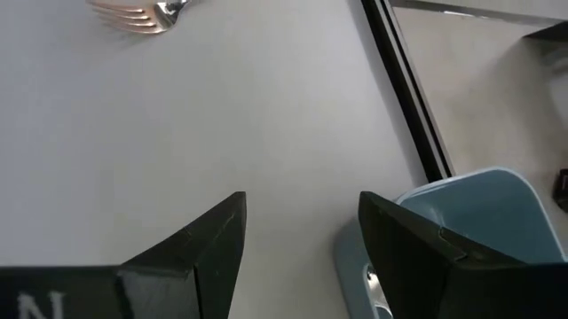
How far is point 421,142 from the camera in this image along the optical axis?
0.914 ft

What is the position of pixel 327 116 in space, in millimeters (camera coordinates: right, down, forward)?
(41, -36, 257)

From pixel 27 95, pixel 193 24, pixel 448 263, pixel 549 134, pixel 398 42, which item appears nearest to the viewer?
pixel 448 263

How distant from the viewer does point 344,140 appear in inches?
10.06

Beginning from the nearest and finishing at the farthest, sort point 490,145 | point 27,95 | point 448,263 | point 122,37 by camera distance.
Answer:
1. point 448,263
2. point 27,95
3. point 122,37
4. point 490,145

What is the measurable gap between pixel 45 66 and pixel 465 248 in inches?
9.65

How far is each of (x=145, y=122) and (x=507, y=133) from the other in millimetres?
2114

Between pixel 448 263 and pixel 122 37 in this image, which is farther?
pixel 122 37

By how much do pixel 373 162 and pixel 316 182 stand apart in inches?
2.45

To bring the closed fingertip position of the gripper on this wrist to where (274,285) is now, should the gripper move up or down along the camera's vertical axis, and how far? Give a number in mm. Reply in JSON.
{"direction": "down", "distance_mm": 72}

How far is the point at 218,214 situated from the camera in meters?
0.08

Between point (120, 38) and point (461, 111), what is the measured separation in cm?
183.6

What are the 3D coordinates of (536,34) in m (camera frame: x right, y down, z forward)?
(1.875, -0.904, 2.102)

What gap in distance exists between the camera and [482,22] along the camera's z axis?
197.2 centimetres

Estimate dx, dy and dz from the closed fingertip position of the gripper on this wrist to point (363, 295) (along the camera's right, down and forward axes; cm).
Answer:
(4.0, 6.9, 7.0)

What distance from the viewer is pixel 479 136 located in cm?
162.7

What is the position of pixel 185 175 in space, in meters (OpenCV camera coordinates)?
(-0.067, 0.013, 0.199)

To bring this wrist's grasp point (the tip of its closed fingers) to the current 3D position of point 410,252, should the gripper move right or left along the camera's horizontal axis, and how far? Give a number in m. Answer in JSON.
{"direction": "right", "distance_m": 0.023}

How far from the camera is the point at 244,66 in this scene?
241 millimetres

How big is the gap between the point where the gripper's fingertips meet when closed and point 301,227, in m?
0.12

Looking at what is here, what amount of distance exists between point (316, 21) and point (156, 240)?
0.24 m

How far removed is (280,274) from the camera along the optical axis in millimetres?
204

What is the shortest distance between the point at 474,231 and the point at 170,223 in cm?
23.9

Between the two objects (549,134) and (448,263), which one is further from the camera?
(549,134)

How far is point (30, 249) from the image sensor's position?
15.9 cm

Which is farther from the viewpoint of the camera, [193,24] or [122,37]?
[193,24]

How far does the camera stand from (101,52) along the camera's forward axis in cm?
20.2
